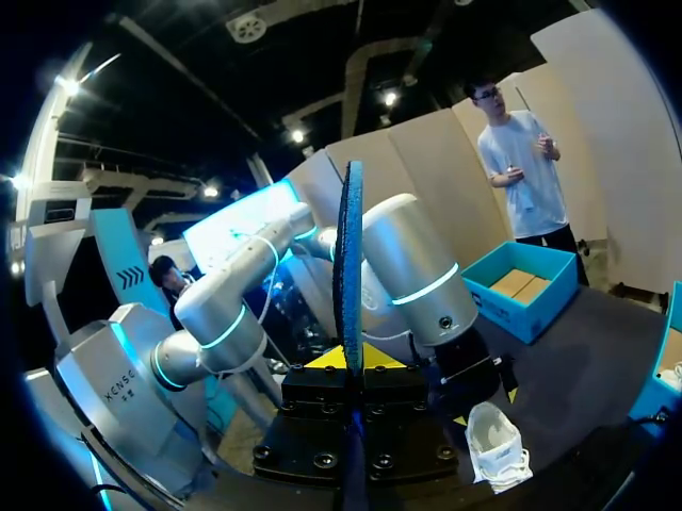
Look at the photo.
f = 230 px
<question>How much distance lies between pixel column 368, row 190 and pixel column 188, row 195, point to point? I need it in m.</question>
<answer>4.44 metres</answer>
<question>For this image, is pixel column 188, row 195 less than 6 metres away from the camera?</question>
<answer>Yep</answer>
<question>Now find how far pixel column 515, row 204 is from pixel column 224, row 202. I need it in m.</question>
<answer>5.48 metres</answer>
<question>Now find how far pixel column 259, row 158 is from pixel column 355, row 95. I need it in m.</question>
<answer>2.56 metres</answer>
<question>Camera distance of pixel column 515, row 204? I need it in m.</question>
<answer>1.06 metres</answer>
